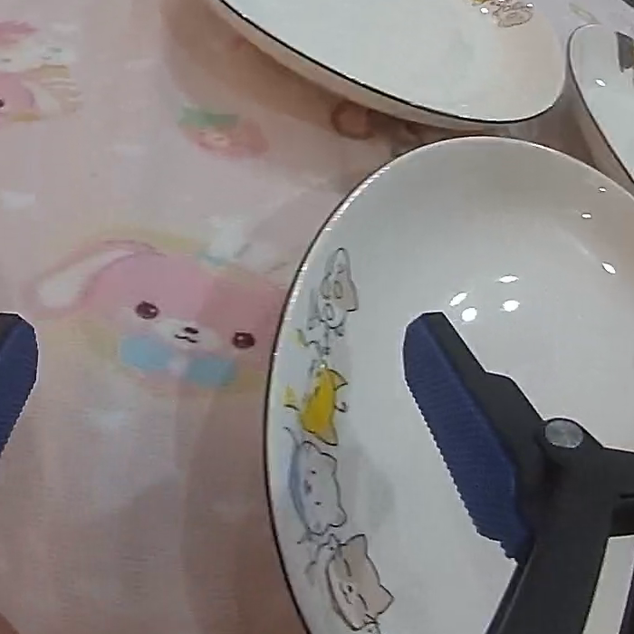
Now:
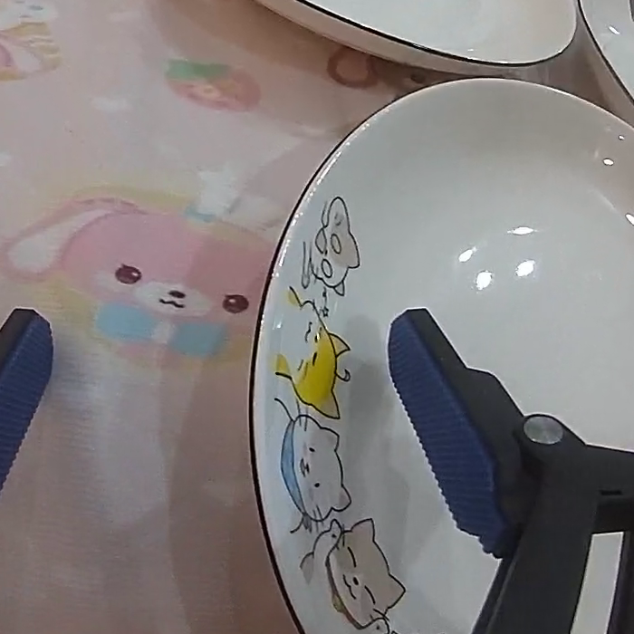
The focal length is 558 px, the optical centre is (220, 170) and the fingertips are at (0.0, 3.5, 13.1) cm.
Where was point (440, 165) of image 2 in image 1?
[432, 218]
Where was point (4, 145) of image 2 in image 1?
[29, 185]
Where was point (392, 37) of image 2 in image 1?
[390, 95]
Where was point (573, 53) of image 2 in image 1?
[561, 108]
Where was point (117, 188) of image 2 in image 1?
[136, 231]
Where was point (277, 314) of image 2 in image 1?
[286, 351]
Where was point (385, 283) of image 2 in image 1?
[380, 325]
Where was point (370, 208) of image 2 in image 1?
[370, 257]
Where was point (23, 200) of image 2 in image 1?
[48, 239]
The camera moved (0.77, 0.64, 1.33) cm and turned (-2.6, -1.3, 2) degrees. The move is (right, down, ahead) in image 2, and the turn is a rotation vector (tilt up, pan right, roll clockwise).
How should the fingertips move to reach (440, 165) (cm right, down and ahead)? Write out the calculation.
In image 1: (432, 218)
Lens distortion: too large to triangulate
Depth ≈ 15.1 cm
Right of the camera ≈ 6.3 cm
Down from the camera ≈ -0.1 cm
From the fingertips = (right, down, depth) − fingertips = (6.3, -0.1, 15.1) − (0.0, 3.5, 13.1) = (6.3, -3.6, 2.0) cm
Would closing now pinch that exact spot? no
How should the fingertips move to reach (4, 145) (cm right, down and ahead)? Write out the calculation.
In image 1: (29, 185)
Lens distortion: too large to triangulate
Depth ≈ 15.4 cm
Right of the camera ≈ -6.3 cm
Down from the camera ≈ -0.7 cm
From the fingertips = (right, down, depth) − fingertips = (-6.3, -0.7, 15.4) − (0.0, 3.5, 13.1) = (-6.3, -4.2, 2.3) cm
Would closing now pinch that exact spot? no
